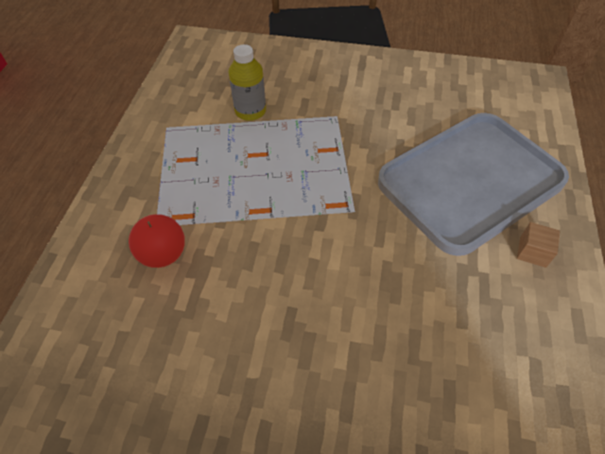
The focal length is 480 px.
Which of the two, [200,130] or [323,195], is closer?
[323,195]

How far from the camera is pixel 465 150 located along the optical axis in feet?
2.597

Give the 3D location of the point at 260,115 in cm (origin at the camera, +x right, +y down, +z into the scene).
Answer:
(-7.4, -19.4, 84.2)

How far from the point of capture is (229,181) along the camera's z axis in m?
0.762

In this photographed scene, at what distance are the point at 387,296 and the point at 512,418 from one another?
0.663 feet

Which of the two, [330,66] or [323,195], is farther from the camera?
[330,66]

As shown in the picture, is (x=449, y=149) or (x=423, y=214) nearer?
(x=423, y=214)

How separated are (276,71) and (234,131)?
176 millimetres

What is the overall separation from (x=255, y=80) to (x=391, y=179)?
0.271m

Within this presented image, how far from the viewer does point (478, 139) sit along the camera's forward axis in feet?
2.645

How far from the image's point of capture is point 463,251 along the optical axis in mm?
670

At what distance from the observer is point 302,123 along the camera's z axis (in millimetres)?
836

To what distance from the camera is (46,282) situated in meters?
0.661

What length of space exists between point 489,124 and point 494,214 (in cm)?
19.5

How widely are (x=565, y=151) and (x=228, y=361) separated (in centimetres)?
63.1

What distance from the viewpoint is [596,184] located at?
1965 millimetres

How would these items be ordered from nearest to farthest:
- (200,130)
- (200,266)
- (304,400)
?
1. (304,400)
2. (200,266)
3. (200,130)

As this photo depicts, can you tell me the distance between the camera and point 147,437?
54.5 cm

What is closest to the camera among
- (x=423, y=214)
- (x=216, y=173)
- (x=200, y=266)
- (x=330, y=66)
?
(x=200, y=266)

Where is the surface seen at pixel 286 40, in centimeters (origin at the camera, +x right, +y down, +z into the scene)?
(-3.2, -37.8, 97.6)

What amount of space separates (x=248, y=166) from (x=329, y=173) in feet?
0.432

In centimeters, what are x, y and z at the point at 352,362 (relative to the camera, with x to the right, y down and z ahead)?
(6.1, 16.7, 59.3)

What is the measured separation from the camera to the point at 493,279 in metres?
0.658
